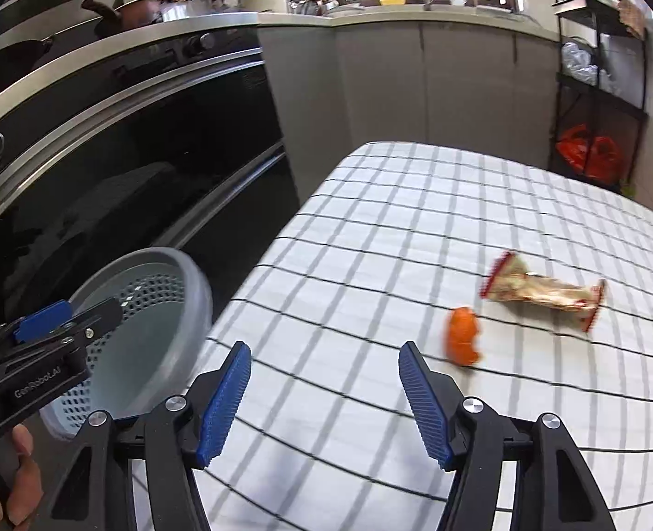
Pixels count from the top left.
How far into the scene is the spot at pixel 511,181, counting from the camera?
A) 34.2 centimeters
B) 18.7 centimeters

A

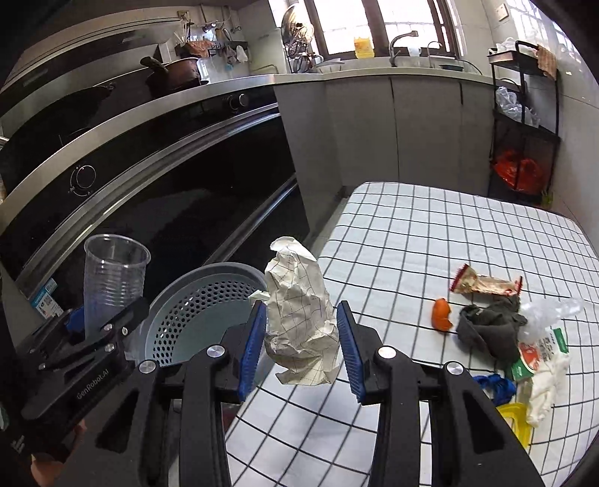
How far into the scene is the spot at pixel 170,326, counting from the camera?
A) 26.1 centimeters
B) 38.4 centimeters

B

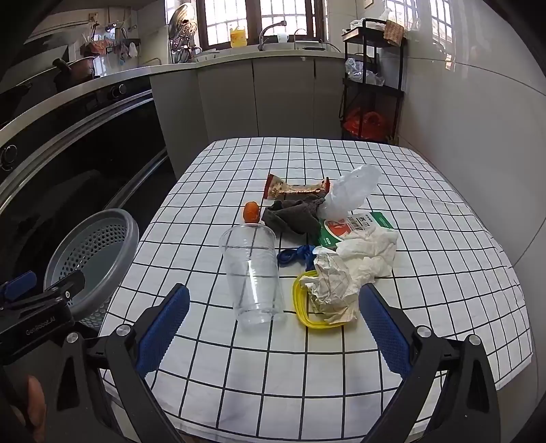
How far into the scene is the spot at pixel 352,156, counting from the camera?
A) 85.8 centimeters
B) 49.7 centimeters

B

